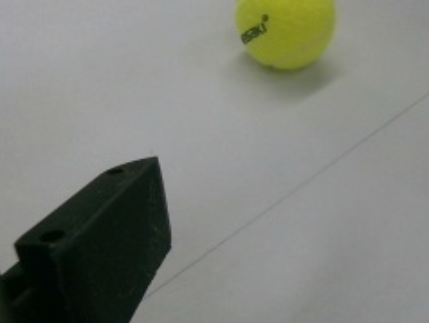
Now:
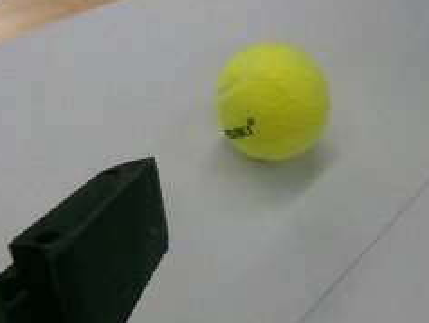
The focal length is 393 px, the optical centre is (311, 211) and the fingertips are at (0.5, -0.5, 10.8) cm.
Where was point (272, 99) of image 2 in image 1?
out of view
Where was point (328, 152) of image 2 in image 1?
[333, 69]
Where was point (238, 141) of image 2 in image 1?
[252, 43]
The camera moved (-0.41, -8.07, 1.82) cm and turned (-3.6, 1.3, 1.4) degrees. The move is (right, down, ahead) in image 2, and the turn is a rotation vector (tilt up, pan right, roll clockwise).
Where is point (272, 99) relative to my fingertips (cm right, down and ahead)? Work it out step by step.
Match in image 1: out of view, so can't triangulate
Estimated depth: about 19.8 cm
Right of the camera = (x - centre x) * depth / focal length = (272 - 311) * 19.8 / 393 = -2.0 cm
Down from the camera = (y - centre y) * depth / focal length = (99 - 211) * 19.8 / 393 = -5.6 cm
From the fingertips = (right, down, depth) - fingertips = (-2.0, -5.6, 19.8) - (0.5, -0.5, 10.8) = (-2.5, -5.1, 9.0) cm
Is that point where the fingertips would close? no
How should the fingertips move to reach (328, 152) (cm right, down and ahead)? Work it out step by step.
Match in image 1: (333, 69)
Lens distortion: small
Corrected for the turn = (333, 69) rotated by (3.6, -1.3, -1.4) degrees = (321, 40)
Disparity in y = 40 - 152 = -112 px
Pixels from centre = 40 - 211 = -171 px
Depth = (focal length * move down - pixels from centre * move ahead) / disparity = (393 * (-8.07) - (-171) * 1.82) / (-112) = (-3171.51 - (-311.22)) / (-112) = -2860.29 / (-112) = 25.5 cm
Right of the camera = (x - centre x) * depth / focal length = (328 - 311) * 25.5 / 393 = 1.1 cm
Down from the camera = (y - centre y) * depth / focal length = (152 - 211) * 25.5 / 393 = -3.8 cm
From the fingertips = (right, down, depth) - fingertips = (1.1, -3.8, 25.5) - (0.5, -0.5, 10.8) = (0.6, -3.3, 14.7) cm
Is that point where the fingertips would close? no
